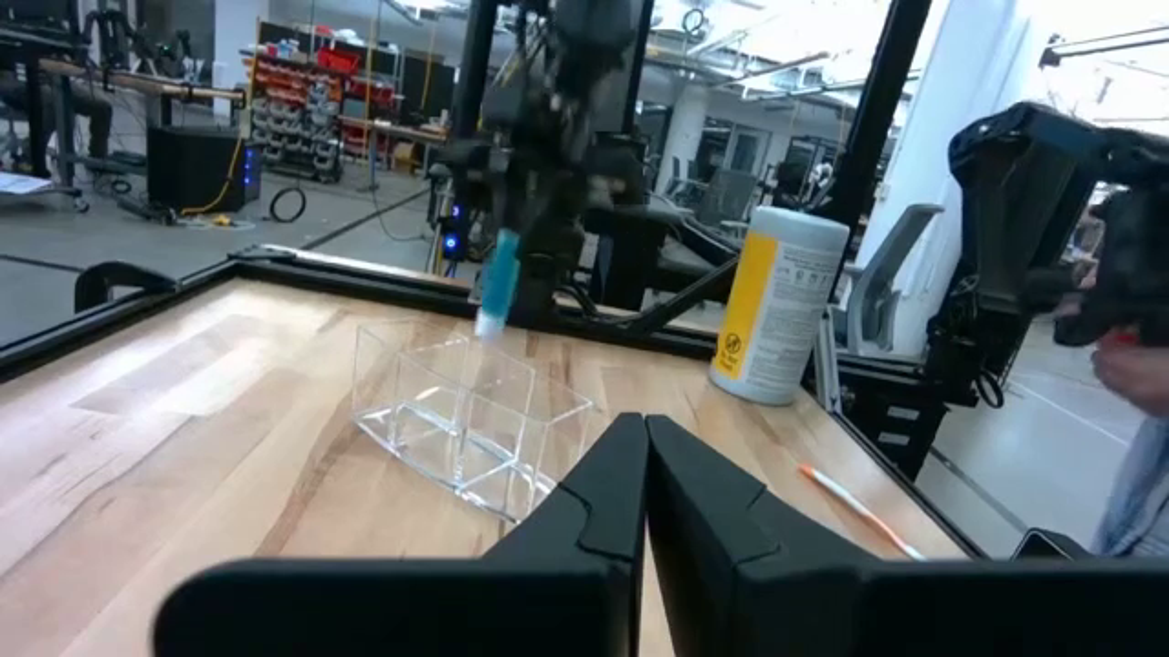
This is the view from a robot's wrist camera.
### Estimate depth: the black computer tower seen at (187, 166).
3.089 m.

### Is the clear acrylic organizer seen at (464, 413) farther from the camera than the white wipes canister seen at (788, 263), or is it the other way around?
The white wipes canister.

